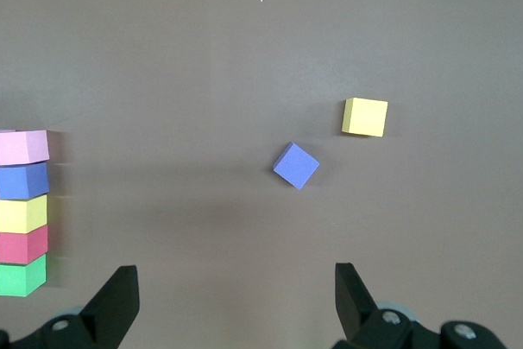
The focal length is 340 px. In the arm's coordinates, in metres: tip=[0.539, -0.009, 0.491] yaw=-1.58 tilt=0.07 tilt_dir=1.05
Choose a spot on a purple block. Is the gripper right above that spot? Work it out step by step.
Purple block: at (296, 164)
Going straight down, the gripper lands at: (265, 157)
Gap right in the picture: about 0.056 m
Gap up in the picture: about -0.007 m
Picture right, in the arm's axes = (cos(yaw), sin(yaw)) = (cos(-1.58), sin(-1.58)) = (-0.009, -1.000)
Picture up, in the arm's axes = (-sin(yaw), cos(yaw)) = (1.000, -0.009)
Move = gap right * picture right + gap up * picture up = 0.056 * (-0.009, -1.000) + (-0.007) * (1.000, -0.009) = (-0.008, -0.056) m
New position = tip + move = (0.539, -0.009) + (-0.008, -0.056) = (0.531, -0.065) m
Distance to move = sqrt((-0.008)^2 + (-0.056)^2) = 0.057 m
Lined up (within 0.02 m)? 0.057 >= 0.02, so no
